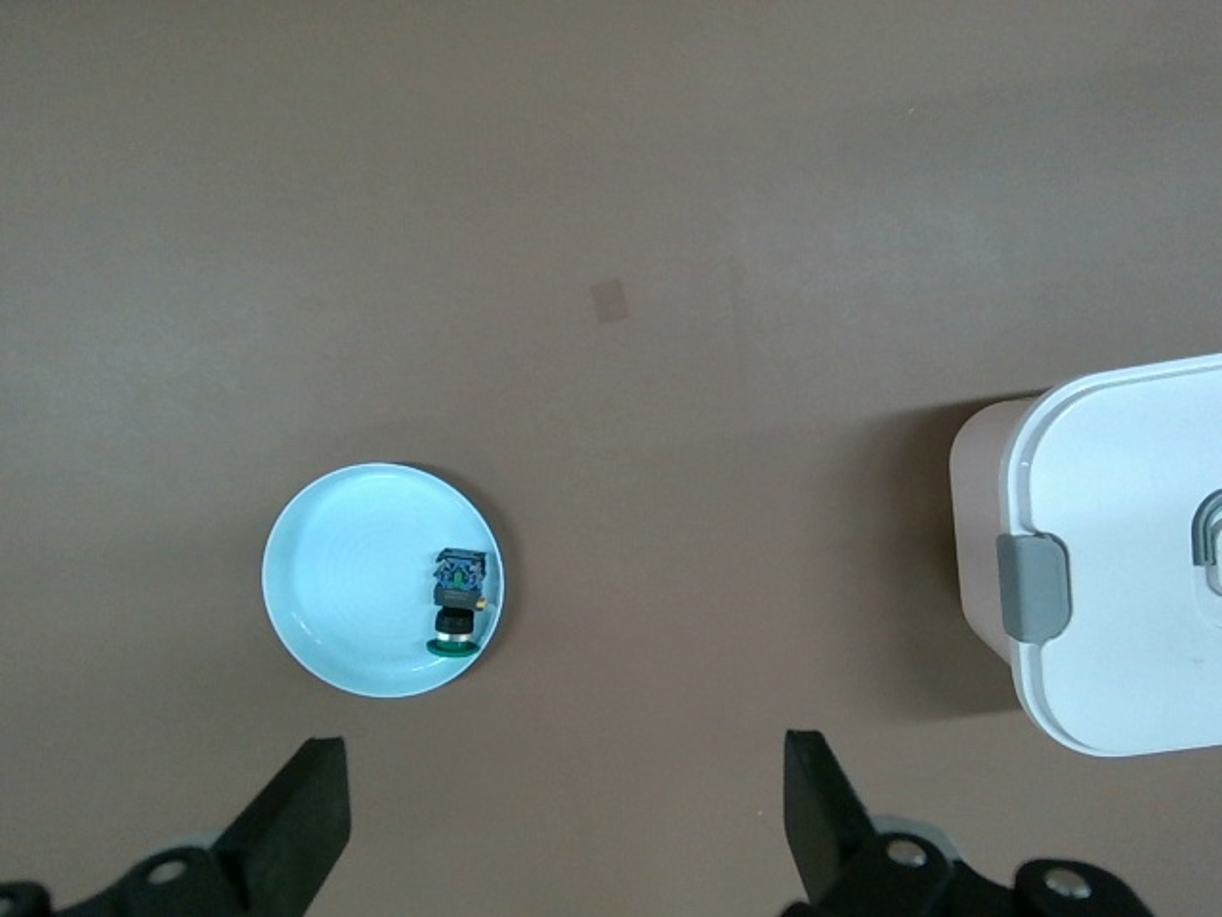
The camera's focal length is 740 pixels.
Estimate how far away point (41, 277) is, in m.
0.55
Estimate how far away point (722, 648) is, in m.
0.59
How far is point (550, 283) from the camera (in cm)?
55.9
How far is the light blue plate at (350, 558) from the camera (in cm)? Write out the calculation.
Physical span ≈ 18.5 cm
Edges: (262, 580), (503, 580)
Span in pixels = 503 − 262 = 241 px
Distance = focal length × physical span ÷ span in pixels = 740 × 18.5 ÷ 241 = 56.8 cm
